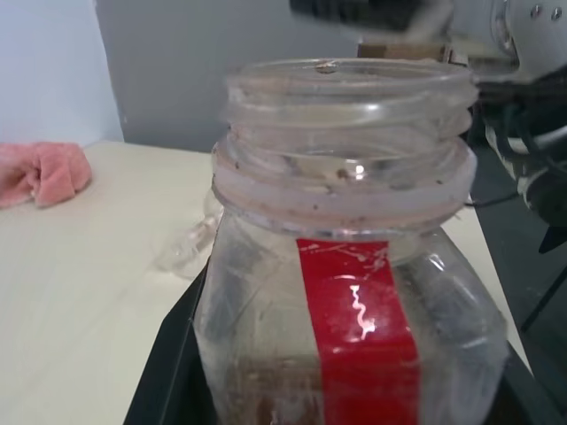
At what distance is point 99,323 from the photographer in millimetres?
327

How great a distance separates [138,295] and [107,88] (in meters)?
0.615

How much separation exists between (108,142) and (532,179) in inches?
31.92

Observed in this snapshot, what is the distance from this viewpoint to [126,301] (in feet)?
1.154

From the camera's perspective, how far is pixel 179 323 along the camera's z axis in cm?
6.9

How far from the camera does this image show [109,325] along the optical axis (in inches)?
12.81

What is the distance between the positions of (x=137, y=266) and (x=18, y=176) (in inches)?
11.69

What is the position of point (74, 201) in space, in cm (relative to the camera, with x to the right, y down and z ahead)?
(-32.8, -1.9, 54.1)

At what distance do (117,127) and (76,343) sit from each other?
2.126 feet

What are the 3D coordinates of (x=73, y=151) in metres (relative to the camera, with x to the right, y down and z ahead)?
(-0.346, -0.101, 0.566)

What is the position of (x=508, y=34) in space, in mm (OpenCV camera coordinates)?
(113, -90, 174)

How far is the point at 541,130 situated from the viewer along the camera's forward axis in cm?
21.3

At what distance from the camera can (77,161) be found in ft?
1.843

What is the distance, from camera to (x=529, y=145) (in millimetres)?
225

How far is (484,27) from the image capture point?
6.91 inches

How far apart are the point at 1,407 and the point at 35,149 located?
0.395 m

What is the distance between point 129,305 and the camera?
0.348 m
